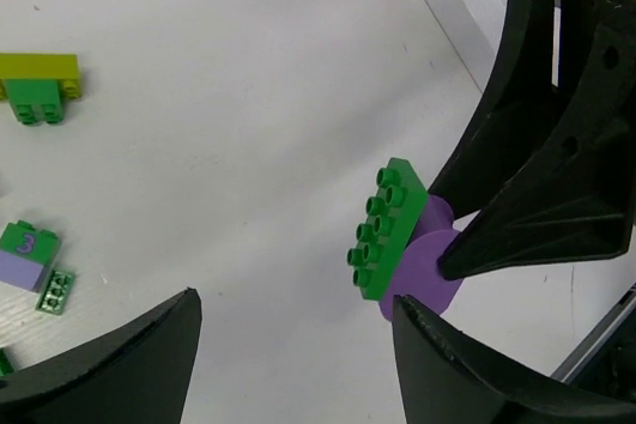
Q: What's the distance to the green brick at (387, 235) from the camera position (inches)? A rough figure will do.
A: 8in
